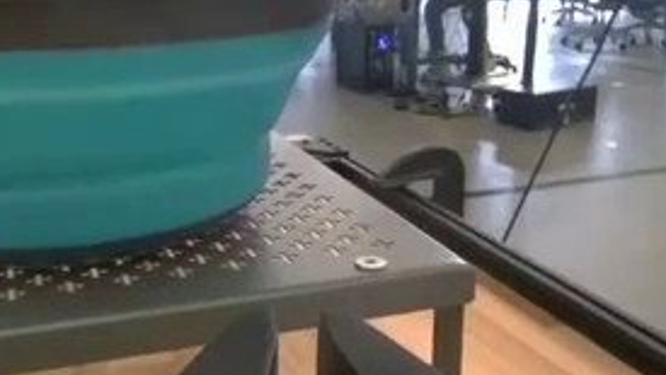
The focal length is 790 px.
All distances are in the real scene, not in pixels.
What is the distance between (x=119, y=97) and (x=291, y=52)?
4.9 centimetres

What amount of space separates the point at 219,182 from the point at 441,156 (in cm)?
57.0

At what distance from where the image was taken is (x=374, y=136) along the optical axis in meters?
4.32

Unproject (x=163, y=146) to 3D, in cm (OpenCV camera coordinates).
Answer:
(-4.4, -1.1, 19.9)

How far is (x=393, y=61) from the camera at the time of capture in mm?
5162

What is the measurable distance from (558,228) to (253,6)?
3.04m

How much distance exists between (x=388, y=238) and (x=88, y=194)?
0.299 ft

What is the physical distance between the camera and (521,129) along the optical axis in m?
4.55

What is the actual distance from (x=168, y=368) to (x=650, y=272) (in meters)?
2.52

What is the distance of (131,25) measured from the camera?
0.573ft

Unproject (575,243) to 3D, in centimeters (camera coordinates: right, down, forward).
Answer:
(86.3, 20.3, 296.4)

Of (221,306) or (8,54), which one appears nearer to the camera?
(8,54)

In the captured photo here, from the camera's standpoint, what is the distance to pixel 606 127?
177.79 inches

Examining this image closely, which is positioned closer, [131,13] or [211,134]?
[131,13]

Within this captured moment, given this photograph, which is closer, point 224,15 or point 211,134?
point 224,15

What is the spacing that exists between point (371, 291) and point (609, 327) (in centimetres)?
33.6

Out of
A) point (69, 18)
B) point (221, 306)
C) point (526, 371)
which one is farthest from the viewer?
point (526, 371)

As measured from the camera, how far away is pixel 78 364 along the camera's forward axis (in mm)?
186

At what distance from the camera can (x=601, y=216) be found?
126.46 inches

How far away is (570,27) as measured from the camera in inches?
206.76

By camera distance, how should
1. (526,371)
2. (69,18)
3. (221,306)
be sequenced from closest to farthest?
(69,18) → (221,306) → (526,371)

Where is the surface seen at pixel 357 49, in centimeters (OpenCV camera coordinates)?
(14.2, -92.5, 534.1)

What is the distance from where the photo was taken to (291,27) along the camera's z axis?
201 millimetres
